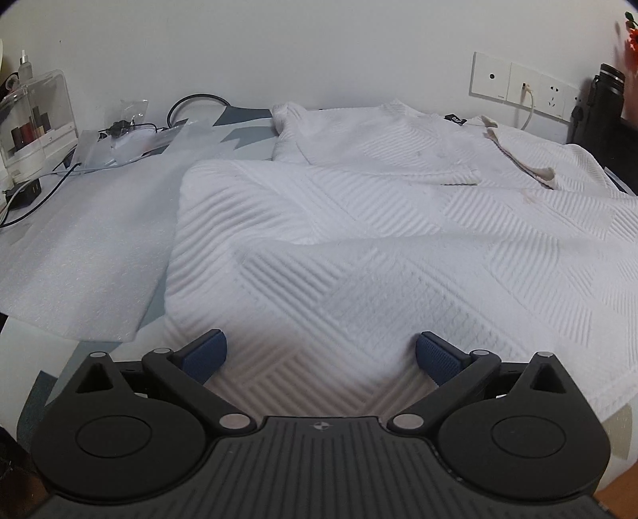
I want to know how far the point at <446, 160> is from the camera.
~31.8 cm

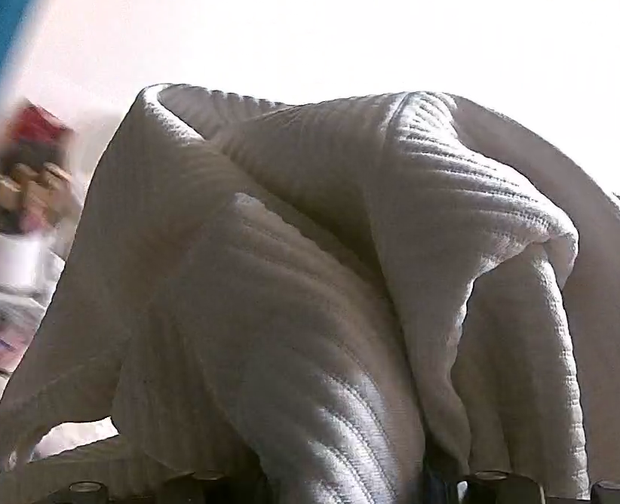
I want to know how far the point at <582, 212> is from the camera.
~13.0 cm

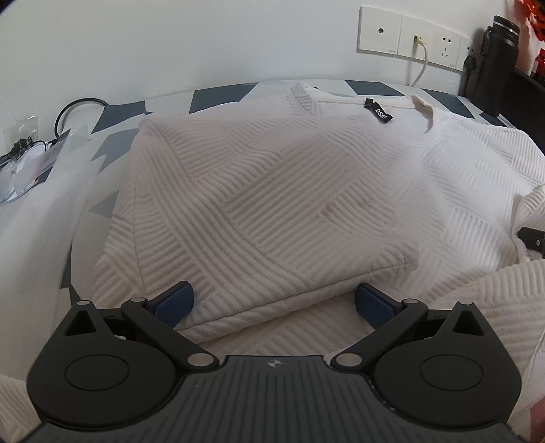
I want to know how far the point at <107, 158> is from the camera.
~27.3 cm

